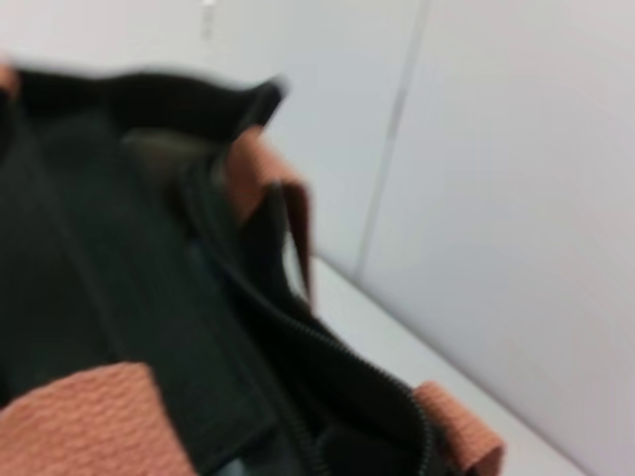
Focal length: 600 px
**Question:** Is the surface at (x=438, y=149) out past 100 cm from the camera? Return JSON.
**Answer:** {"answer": false}

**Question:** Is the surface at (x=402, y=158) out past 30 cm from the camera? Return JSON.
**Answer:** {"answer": true}

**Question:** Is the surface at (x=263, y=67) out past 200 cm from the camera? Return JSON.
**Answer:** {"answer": false}

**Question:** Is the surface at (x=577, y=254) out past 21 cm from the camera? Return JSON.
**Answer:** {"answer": true}

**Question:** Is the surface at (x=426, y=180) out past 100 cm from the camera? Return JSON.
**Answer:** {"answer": false}

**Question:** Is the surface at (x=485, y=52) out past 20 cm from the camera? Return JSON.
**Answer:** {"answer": true}

